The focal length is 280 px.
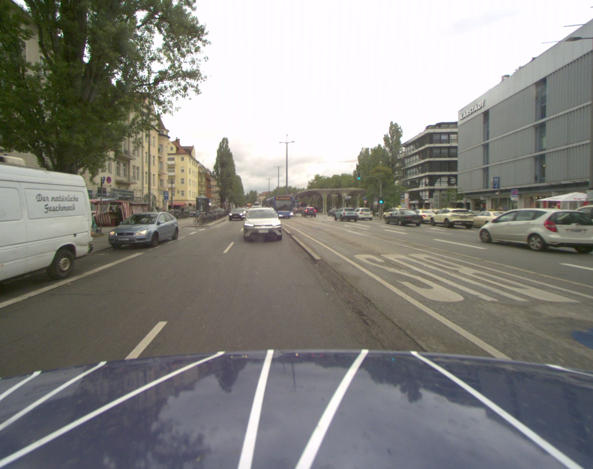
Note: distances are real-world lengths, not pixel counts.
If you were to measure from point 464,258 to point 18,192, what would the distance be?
39.8ft

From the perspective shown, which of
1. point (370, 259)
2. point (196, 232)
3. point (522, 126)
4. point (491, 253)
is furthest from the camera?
point (522, 126)

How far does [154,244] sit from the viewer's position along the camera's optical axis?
1121 centimetres

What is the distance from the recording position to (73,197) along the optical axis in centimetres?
641

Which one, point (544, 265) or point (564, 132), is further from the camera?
point (564, 132)

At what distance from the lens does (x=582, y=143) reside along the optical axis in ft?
104

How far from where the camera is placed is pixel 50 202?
5.68 meters

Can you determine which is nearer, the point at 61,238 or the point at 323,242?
the point at 61,238

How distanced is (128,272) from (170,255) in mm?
2650

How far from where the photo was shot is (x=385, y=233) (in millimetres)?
18942

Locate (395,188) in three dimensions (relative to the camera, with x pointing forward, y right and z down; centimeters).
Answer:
(5338, 1805, -862)

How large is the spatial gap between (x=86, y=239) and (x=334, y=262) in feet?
22.0

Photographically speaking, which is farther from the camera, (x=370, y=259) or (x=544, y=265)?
(x=544, y=265)

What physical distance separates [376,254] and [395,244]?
339 centimetres

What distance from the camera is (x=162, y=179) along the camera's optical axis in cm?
5758

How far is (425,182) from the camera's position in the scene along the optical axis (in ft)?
257

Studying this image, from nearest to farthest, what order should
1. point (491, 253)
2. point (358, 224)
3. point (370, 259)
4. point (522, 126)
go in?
point (370, 259), point (491, 253), point (358, 224), point (522, 126)

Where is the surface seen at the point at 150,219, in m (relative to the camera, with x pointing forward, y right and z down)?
(13.59, -7.50, -0.78)

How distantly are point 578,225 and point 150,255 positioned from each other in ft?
47.6

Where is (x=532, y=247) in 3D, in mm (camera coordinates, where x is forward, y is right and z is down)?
(11281, 8615, 401)

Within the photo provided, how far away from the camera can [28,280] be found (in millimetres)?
5239

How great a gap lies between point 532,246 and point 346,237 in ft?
23.1

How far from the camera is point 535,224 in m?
11.1
